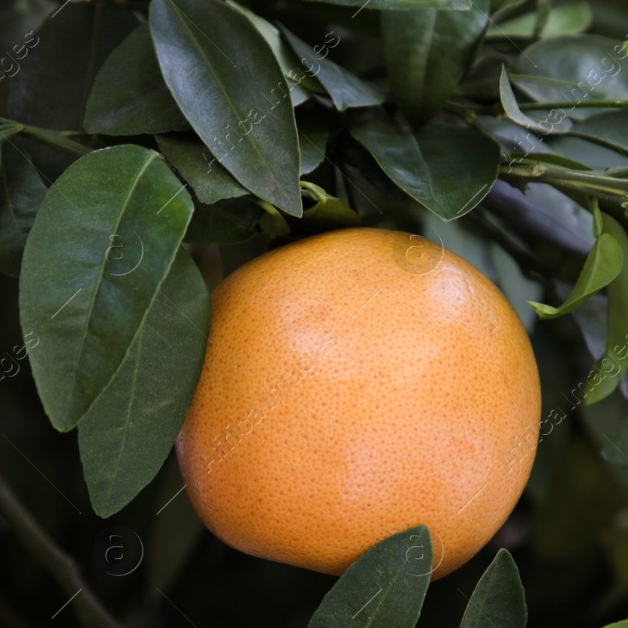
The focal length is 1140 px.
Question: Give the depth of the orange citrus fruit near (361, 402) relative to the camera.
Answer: about 0.336m

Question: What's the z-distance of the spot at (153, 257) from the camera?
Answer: about 0.315m

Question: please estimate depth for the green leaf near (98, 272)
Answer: about 0.312m

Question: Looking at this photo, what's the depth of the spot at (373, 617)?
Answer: about 0.352m

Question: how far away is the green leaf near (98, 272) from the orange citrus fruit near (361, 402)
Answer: about 0.085m

